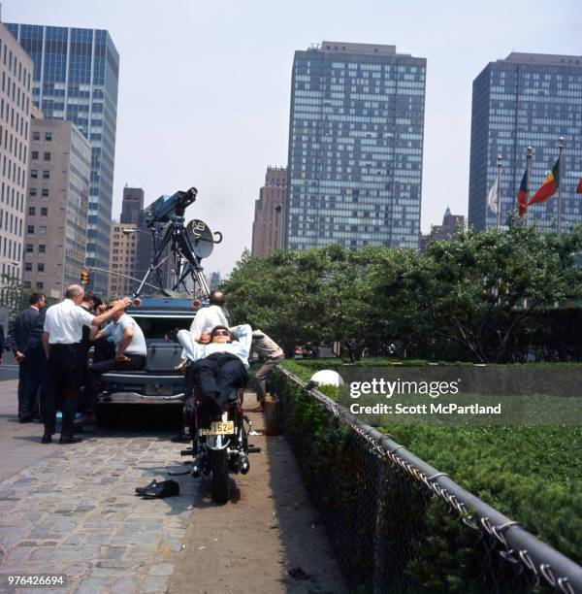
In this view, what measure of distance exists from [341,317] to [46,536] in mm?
25812

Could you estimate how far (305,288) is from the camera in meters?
33.4

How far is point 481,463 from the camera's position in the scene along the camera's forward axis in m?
3.51

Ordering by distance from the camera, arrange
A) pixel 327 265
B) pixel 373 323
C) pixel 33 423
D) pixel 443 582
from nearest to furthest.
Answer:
pixel 443 582, pixel 33 423, pixel 373 323, pixel 327 265

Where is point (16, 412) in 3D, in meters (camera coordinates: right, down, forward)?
(-5.01, 2.10, 13.91)

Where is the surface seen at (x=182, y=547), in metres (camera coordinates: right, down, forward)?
(-0.79, 1.82, 5.52)

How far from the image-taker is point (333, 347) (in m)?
37.7

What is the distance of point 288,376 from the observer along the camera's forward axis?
11039mm

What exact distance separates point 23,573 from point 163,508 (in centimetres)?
205

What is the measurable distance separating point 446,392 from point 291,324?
63.2 feet

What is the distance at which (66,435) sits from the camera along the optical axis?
9.98 meters

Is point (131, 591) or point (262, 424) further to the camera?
point (262, 424)

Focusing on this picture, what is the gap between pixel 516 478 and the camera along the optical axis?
9.90ft

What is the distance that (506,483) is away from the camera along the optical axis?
2.93m

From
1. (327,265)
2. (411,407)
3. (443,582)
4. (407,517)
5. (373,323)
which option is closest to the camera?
(443,582)

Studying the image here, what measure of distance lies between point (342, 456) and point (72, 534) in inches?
84.8

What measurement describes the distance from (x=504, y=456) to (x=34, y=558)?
3.12 metres

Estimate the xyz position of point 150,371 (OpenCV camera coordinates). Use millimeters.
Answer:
(-2093, 1108, 11359)

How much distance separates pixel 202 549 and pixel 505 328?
22657mm

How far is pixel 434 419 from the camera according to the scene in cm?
927

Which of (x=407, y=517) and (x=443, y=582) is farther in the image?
(x=407, y=517)

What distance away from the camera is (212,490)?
7.02 m

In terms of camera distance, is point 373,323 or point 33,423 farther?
point 373,323
